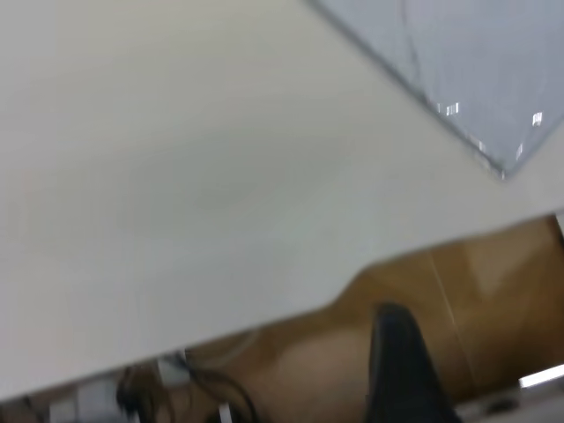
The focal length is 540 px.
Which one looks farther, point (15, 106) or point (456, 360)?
point (456, 360)

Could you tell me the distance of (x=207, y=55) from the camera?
1.637 feet

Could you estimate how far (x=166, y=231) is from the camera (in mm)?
458

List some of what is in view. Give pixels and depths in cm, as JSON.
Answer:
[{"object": "bag", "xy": [504, 167], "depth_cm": 48.0}]

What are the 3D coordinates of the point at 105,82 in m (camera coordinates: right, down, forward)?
(-0.164, -0.122, 0.490)

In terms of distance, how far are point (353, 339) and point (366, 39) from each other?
0.823 meters

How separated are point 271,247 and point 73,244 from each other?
165 millimetres

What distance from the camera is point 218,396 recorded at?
1169 millimetres

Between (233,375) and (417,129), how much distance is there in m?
0.843

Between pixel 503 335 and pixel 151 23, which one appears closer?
pixel 151 23

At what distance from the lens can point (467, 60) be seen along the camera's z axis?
50.4 centimetres

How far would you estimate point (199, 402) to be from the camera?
1.165 m

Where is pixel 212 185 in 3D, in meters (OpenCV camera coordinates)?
(-0.065, -0.028, 0.469)

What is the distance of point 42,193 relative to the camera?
463 millimetres

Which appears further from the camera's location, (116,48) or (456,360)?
(456,360)

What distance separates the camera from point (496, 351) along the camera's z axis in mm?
1197

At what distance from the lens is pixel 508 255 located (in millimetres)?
1242

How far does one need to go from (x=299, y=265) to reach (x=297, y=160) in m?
0.094
